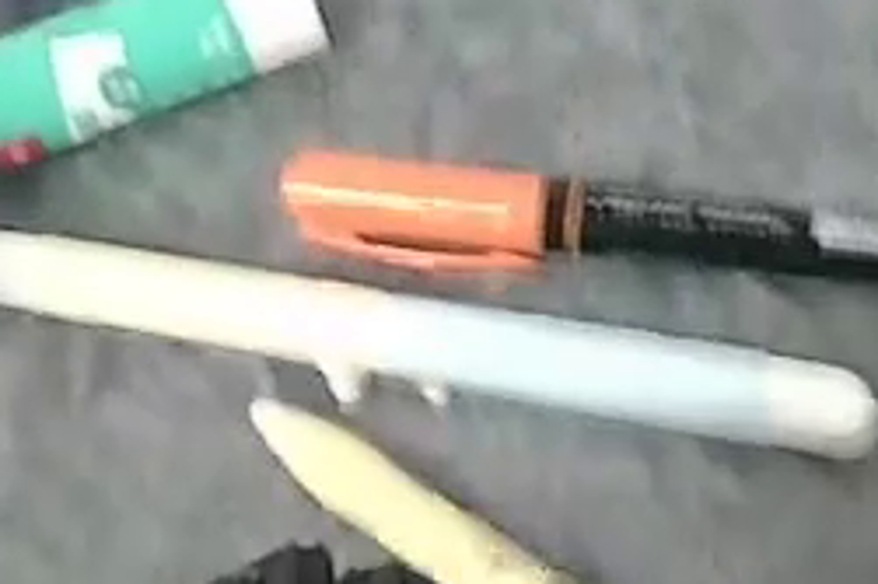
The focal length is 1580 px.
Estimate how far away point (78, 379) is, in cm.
25.1
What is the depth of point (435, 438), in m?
0.238
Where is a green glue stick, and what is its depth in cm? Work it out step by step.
Position in the image: (89, 75)
Edges: (47, 19), (92, 136)
Span in the image = √((92 − 47)² + (136 − 19)²) = 125 px
Actual span ≈ 1.9 cm
Distance = focal length × actual span ÷ span in the image = 1580 × 1.9 ÷ 125 = 24.0 cm
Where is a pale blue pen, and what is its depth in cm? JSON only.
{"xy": [407, 347], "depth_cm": 22.9}
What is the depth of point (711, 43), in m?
0.251
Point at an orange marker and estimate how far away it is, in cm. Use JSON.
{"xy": [750, 229], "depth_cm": 22.8}
